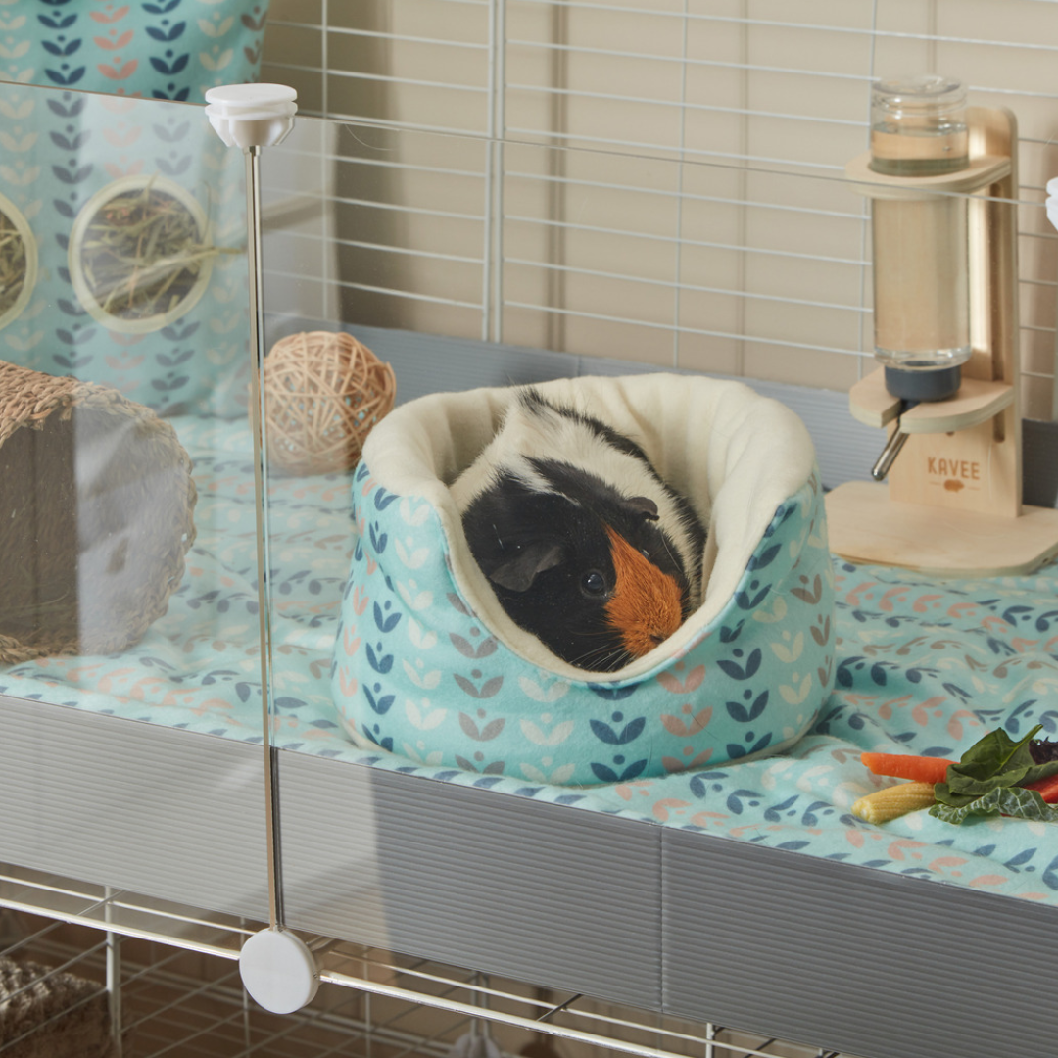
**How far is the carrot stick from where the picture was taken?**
106.3 centimetres

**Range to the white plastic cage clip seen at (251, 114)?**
101.5 centimetres

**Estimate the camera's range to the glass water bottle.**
108.7 centimetres

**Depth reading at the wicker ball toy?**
103.7 centimetres

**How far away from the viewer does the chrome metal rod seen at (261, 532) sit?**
106.9 centimetres

